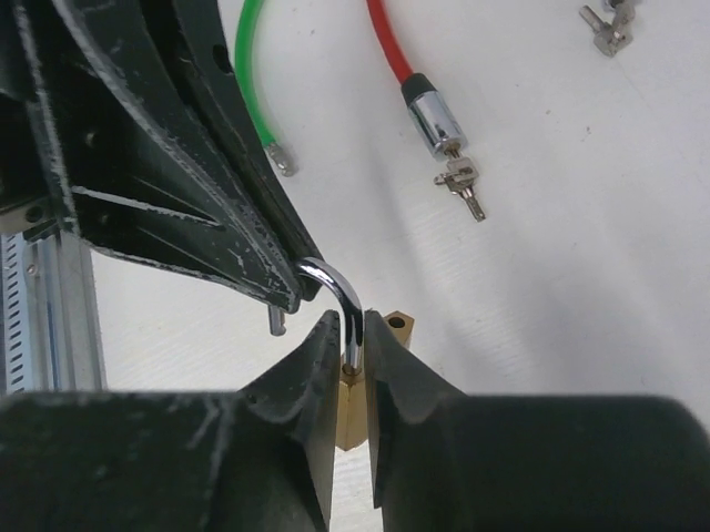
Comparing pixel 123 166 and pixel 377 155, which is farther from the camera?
pixel 377 155

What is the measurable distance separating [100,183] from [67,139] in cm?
1.6

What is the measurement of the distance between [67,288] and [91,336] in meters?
0.062

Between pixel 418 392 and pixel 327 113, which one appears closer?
pixel 418 392

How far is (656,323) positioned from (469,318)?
0.099 metres

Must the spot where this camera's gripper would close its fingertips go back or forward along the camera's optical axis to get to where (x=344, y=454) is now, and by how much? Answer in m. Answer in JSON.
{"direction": "forward", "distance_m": 0.127}

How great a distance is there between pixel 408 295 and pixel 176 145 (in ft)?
0.634

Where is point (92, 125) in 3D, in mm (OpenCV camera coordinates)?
(-79, -43, 128)

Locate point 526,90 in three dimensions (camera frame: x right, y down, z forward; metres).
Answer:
(0.113, -0.120, 0.286)

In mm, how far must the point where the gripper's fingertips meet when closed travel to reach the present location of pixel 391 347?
43

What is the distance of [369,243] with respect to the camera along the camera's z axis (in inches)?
11.92

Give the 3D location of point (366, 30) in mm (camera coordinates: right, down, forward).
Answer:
(8, -192, 344)

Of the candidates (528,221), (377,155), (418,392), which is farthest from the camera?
(377,155)

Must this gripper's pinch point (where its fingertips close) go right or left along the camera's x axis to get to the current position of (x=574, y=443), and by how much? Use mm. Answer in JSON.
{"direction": "right", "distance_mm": 18}

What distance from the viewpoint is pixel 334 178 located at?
32.5 cm

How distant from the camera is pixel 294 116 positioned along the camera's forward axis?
0.351 m

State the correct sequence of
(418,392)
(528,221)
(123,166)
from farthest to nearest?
(528,221) → (123,166) → (418,392)

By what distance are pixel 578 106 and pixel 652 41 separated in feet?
0.187

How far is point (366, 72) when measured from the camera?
33.5 cm

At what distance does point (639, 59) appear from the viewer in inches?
10.43

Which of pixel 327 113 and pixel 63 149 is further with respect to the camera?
pixel 327 113

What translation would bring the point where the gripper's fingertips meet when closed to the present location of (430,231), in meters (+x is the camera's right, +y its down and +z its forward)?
(0.051, -0.043, 0.139)

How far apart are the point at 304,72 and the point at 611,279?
0.911 ft

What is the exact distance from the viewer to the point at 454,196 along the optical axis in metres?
0.288

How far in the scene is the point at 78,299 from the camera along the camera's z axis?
39.7 cm

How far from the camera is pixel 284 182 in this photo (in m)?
0.340

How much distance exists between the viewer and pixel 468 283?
27.3 centimetres
